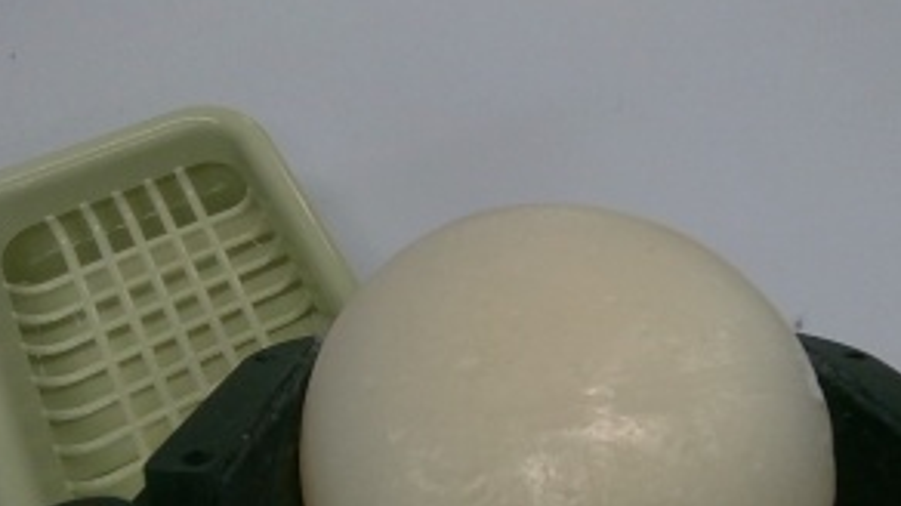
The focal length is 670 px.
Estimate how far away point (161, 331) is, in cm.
16.8
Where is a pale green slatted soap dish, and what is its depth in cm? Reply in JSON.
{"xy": [137, 257], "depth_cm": 17.9}
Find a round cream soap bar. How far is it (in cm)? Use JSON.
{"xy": [569, 470], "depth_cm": 6.8}
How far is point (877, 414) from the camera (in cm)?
7.6
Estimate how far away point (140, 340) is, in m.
0.167
